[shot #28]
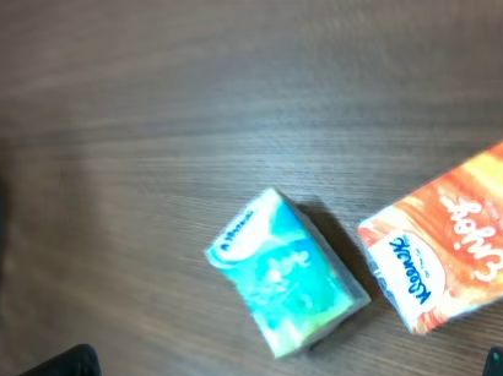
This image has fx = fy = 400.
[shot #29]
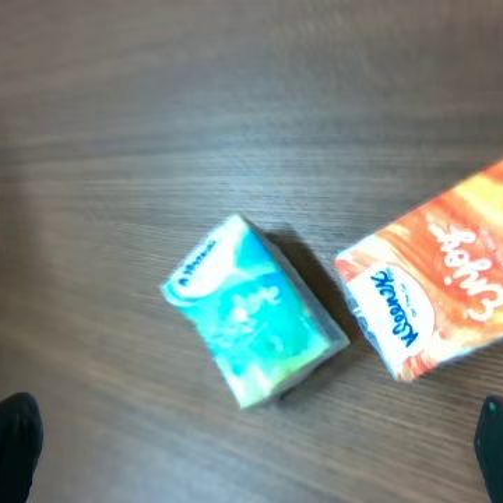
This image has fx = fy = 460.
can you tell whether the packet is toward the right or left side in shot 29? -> right
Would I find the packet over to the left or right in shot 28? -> right
